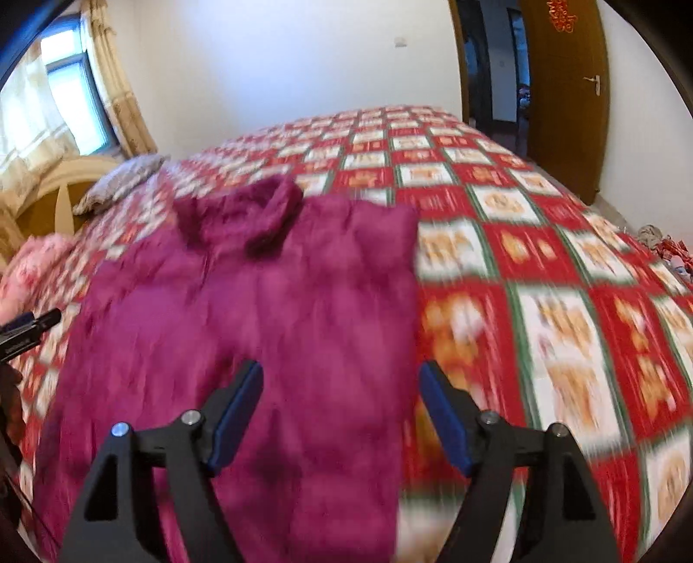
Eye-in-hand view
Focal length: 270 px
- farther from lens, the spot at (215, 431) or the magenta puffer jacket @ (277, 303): The magenta puffer jacket @ (277, 303).
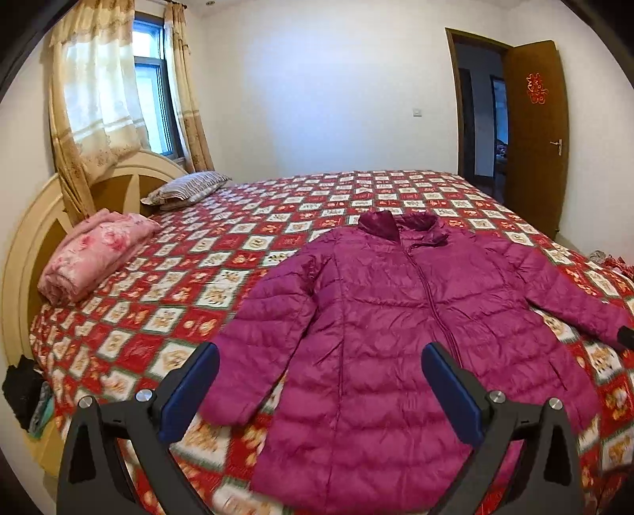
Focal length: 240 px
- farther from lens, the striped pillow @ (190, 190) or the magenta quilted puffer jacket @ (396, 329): The striped pillow.
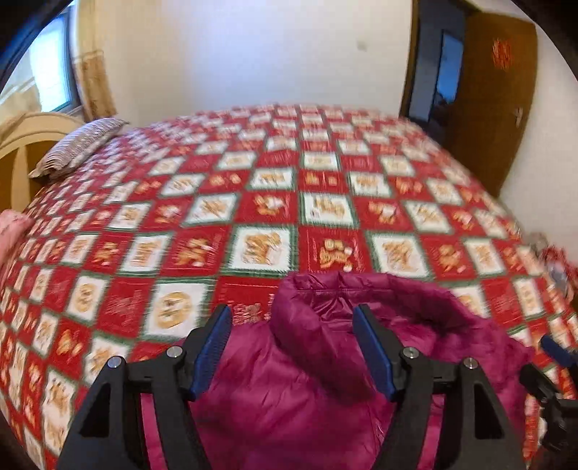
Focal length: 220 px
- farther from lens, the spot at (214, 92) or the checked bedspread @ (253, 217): The spot at (214, 92).
